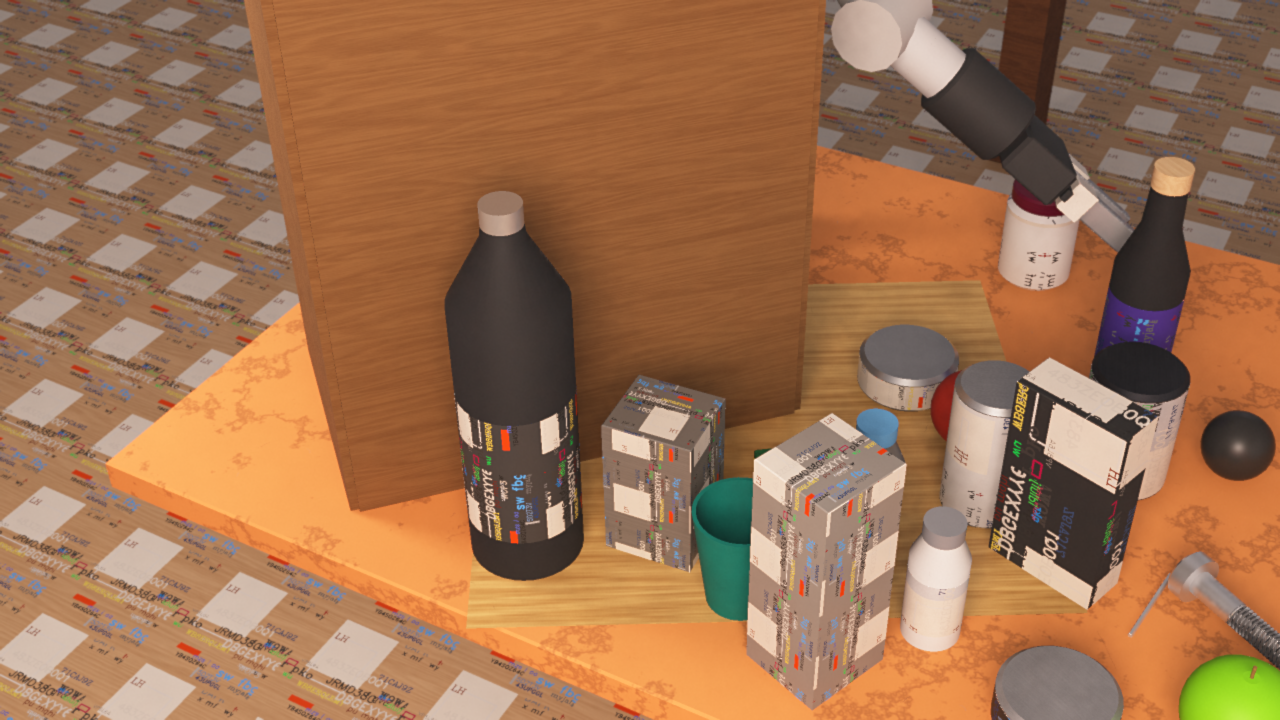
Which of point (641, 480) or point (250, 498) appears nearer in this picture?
point (641, 480)

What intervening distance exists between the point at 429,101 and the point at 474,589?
0.371m

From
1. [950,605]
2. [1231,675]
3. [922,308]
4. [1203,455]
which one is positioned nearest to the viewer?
[1231,675]

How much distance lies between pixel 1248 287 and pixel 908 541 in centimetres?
49.0

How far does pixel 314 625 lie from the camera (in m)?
2.021

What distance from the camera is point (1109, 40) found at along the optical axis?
324.1 centimetres

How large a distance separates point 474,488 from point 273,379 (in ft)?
1.049

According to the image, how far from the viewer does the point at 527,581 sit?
1.204m

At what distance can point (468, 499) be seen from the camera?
1187 millimetres

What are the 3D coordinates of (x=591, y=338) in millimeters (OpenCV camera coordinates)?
(-38, -17, 1235)

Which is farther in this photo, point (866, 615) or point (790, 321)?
point (790, 321)

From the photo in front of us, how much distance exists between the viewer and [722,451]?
1.206m

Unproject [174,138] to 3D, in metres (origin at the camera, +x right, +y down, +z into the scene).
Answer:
(-0.876, -0.417, 2.986)

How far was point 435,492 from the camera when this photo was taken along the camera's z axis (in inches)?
50.37

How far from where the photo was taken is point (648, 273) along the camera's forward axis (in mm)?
1215

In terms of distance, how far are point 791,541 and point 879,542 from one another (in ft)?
0.203

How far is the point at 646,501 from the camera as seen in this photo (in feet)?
3.879

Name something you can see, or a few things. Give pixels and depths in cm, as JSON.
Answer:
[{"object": "bottle", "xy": [1151, 265], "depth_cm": 125.1}, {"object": "box", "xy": [822, 558], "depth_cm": 101.2}]
